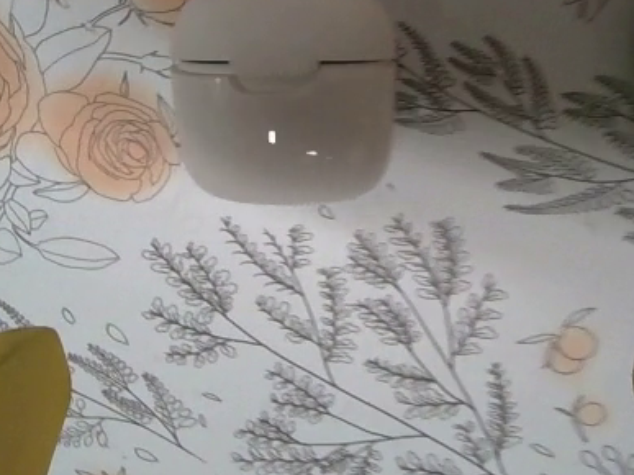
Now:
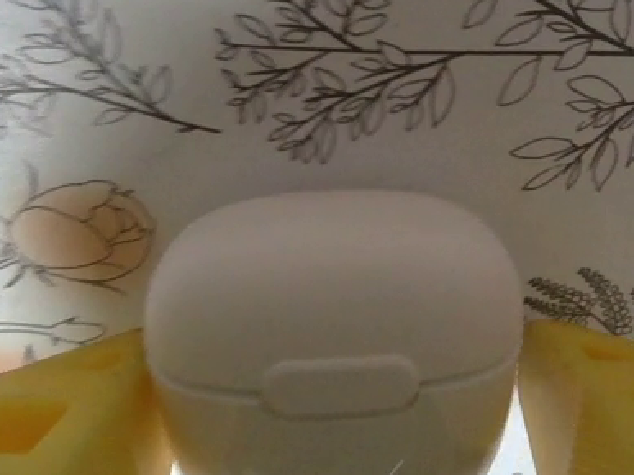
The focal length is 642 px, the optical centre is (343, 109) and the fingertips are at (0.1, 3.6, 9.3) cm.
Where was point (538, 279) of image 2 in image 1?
[456, 42]
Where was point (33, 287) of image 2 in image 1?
[134, 26]
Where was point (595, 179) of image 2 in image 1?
out of view
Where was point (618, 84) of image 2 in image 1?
out of view
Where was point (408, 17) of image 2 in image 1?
out of view
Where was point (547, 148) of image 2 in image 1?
out of view
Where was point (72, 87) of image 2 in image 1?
out of view
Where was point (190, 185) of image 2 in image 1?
out of view
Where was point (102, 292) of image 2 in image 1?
[175, 32]
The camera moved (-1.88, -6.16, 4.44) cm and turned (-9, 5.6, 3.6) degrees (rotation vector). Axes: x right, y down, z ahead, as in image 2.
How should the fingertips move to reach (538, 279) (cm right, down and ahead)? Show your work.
Same point in image 1: (456, 42)
Lens distortion: small
Corrected for the turn = (456, 42) rotated by (9, -5.6, -3.6) degrees = (387, -66)
Disparity in y = -66 - 279 = -345 px
Pixels from centre = -66 - 109 = -175 px
Depth = (focal length * move down - pixels from centre * move ahead) / disparity = (642 * (-6.16) - (-175) * 4.44) / (-345) = (-3954.72 - (-777)) / (-345) = -3177.72 / (-345) = 9.2 cm
Right of the camera = (x - centre x) * depth / focal length = (538 - 343) * 9.2 / 642 = 2.8 cm
Down from the camera = (y - centre y) * depth / focal length = (279 - 109) * 9.2 / 642 = 2.4 cm
Offset = (right, down, depth) - fingertips = (2.8, 2.4, 9.2) - (0.1, 3.6, 9.3) = (2.7, -1.2, -0.1) cm
Would the fingertips close on that exact spot? maybe
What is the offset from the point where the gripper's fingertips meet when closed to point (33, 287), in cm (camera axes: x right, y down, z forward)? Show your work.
Same point in image 1: (134, 26)
Lens distortion: small
Corrected for the turn = (134, 26) rotated by (9, -5.6, -3.6) degrees = (45, -68)
Disparity in y = -68 - 287 = -355 px
Pixels from centre = -68 - 109 = -177 px
Depth = (focal length * move down - pixels from centre * move ahead) / disparity = (642 * (-6.16) - (-177) * 4.44) / (-355) = (-3954.72 - (-785.88)) / (-355) = -3168.84 / (-355) = 8.9 cm
Right of the camera = (x - centre x) * depth / focal length = (33 - 343) * 8.9 / 642 = -4.3 cm
Down from the camera = (y - centre y) * depth / focal length = (287 - 109) * 8.9 / 642 = 2.5 cm
Offset = (right, down, depth) - fingertips = (-4.3, 2.5, 8.9) - (0.1, 3.6, 9.3) = (-4.4, -1.1, -0.4) cm
Would the fingertips close on that exact spot? maybe
